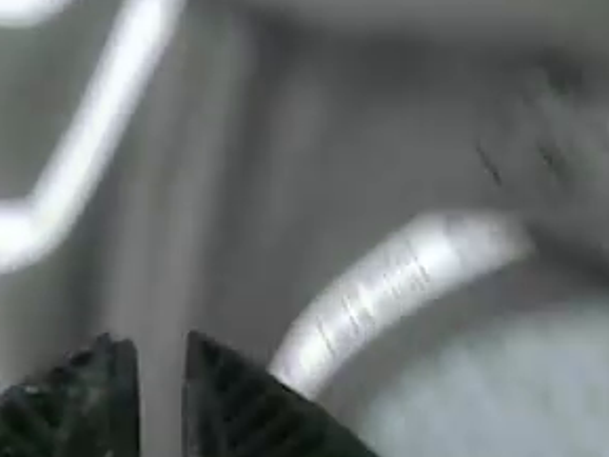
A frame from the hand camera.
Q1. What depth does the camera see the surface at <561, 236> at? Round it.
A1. I'd say 8 inches.

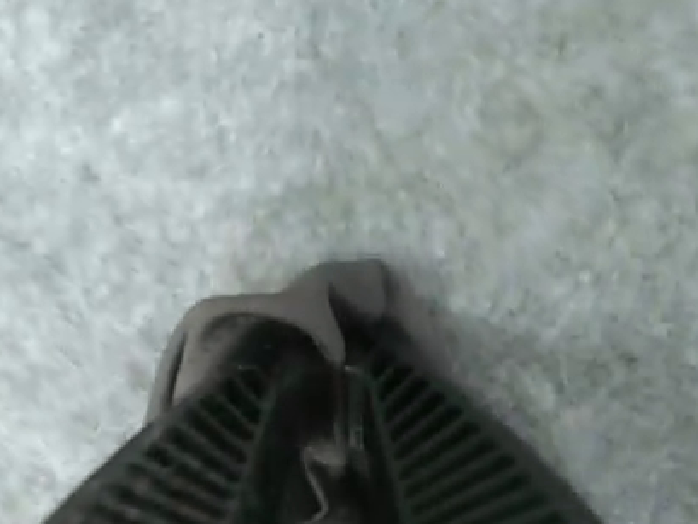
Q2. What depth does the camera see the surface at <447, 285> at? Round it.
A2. I'd say 5 inches.

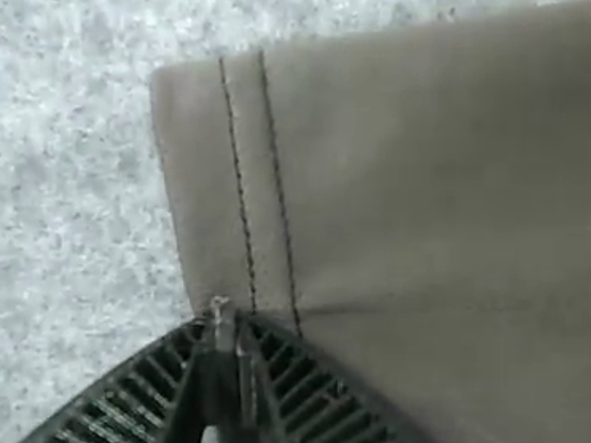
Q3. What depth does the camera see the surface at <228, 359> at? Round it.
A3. I'd say 5 inches.

